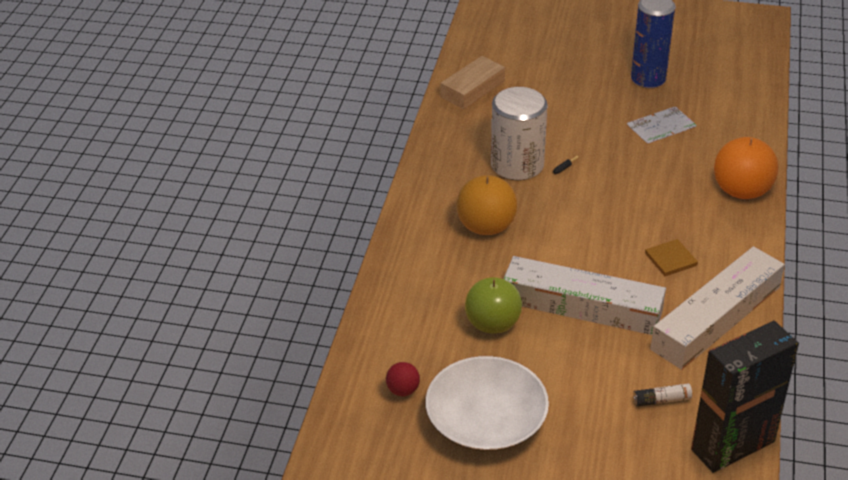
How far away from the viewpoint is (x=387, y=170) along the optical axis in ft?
10.437

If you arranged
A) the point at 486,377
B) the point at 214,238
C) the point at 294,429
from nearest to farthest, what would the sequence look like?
the point at 486,377, the point at 294,429, the point at 214,238

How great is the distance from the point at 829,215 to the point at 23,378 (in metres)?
1.792

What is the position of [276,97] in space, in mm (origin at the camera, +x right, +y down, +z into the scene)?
(-376, -364, 3412)

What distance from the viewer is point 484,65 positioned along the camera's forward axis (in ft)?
6.572

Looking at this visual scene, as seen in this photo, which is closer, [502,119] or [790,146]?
[502,119]

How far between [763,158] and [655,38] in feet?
0.920

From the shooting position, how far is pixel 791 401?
2619 mm

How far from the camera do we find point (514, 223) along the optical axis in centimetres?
177.2

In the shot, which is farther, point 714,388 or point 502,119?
point 502,119

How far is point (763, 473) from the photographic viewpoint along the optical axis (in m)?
1.455

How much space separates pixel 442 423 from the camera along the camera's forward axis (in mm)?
1497

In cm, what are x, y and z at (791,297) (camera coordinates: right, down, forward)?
(78.0, 12.2, 283.6)

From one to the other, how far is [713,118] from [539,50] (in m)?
0.302

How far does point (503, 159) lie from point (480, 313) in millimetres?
309

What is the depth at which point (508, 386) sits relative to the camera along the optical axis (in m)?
1.544

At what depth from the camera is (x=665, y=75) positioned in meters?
1.990

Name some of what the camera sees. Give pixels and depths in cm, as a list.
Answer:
- ball (402,379): 152.1 cm
- block (472,82): 197.1 cm
